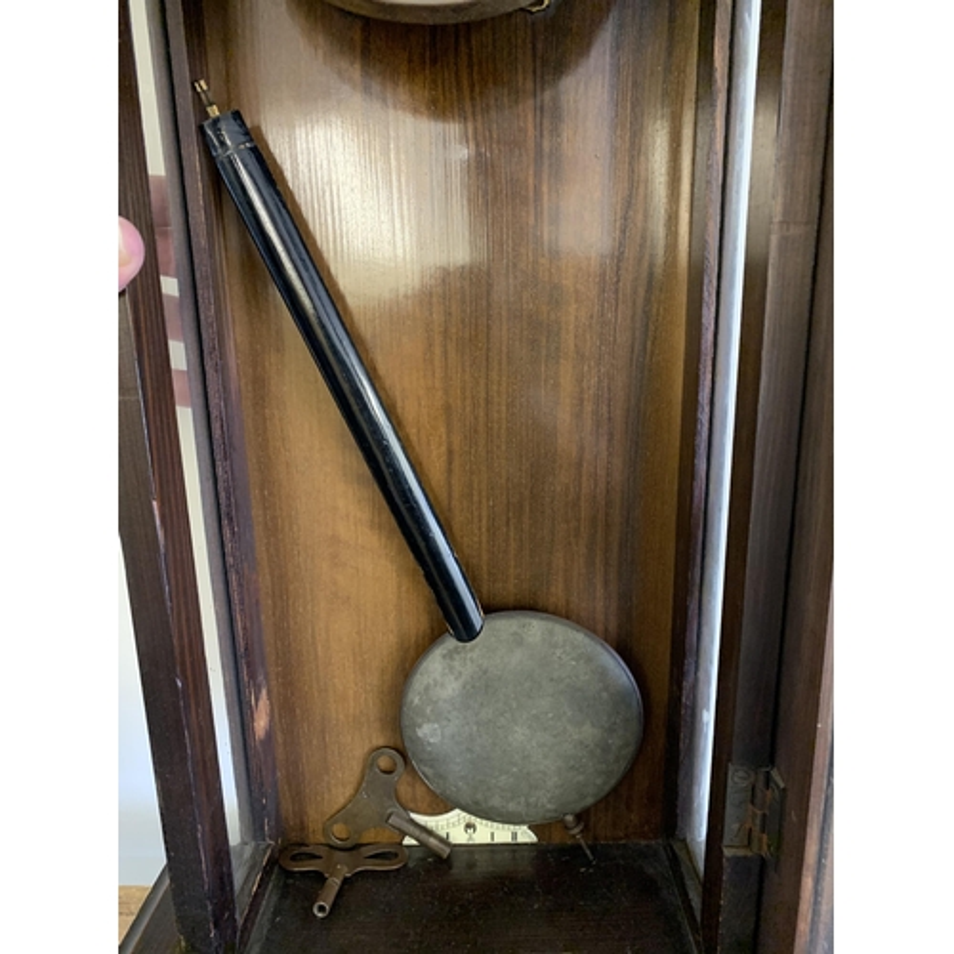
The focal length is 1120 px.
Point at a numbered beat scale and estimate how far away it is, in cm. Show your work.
Location: (472, 830)
Edge pixels: (409, 813), (535, 836)
Span in pixels = √((535 - 409)² + (836 - 813)²) = 128 px
Actual span ≈ 7.0 cm
Distance = focal length × actual span / span in pixels = 1120 × 7.0 / 128 = 61.2 cm
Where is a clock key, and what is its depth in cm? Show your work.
Location: (340, 865)
Edge pixels: (285, 869), (407, 855)
Span in pixels = √((407 - 285)² + (869 - 855)²) = 123 px
Actual span ≈ 6.5 cm
Distance = focal length × actual span / span in pixels = 1120 × 6.5 / 123 = 59.2 cm
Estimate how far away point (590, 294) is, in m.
0.555
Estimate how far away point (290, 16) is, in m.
0.523
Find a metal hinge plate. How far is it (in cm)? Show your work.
Location: (754, 809)
Edge pixels: (752, 767), (756, 853)
Span in pixels = √((756 - 752)² + (853 - 767)²) = 86 px
Actual span ≈ 3.8 cm
Distance = focal length × actual span / span in pixels = 1120 × 3.8 / 86 = 49.5 cm
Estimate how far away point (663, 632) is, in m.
0.593
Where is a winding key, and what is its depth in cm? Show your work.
Location: (380, 808)
Edge pixels: (357, 794), (449, 850)
Span in pixels = √((449 - 357)² + (850 - 794)²) = 108 px
Actual span ≈ 5.8 cm
Distance = focal length × actual span / span in pixels = 1120 × 5.8 / 108 = 60.1 cm
